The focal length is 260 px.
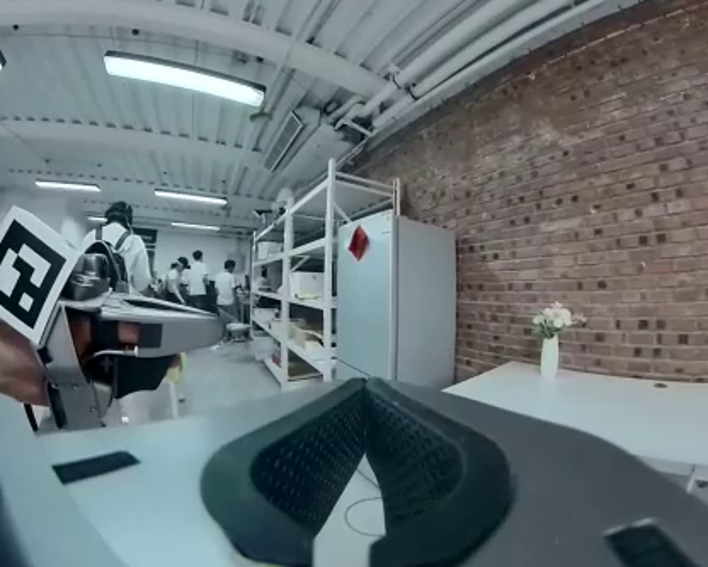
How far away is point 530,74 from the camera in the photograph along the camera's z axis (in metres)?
1.01

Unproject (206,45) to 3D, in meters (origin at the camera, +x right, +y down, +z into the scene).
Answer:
(-1.171, -1.774, 1.350)

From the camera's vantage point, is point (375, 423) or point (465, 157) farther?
point (465, 157)

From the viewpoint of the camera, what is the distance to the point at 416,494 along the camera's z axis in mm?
75

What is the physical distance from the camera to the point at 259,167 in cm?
329.6

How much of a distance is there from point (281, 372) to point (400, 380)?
1674mm

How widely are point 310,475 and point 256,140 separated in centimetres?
353.0

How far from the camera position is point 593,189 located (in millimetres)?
852

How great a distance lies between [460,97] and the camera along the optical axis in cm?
145.9

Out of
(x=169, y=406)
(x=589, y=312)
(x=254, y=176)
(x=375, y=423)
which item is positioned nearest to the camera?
(x=375, y=423)

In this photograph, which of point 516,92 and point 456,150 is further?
point 456,150

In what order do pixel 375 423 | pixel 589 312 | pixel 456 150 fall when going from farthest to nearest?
pixel 456 150, pixel 589 312, pixel 375 423

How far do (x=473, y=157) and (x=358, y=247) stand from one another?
3.114 feet

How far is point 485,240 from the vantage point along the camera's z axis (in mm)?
1374

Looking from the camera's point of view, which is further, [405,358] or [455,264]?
[455,264]

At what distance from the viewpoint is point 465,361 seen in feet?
4.89

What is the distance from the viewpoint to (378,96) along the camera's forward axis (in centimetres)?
156.5

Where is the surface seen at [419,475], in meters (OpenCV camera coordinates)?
(0.021, 0.064, 0.075)

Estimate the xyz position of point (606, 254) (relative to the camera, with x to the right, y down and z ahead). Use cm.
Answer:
(109.5, -9.8, 82.9)

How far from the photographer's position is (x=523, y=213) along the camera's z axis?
3.840ft

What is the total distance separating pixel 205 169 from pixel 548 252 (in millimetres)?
4501

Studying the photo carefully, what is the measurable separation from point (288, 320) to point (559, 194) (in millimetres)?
2270

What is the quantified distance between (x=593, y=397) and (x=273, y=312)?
314.2 centimetres
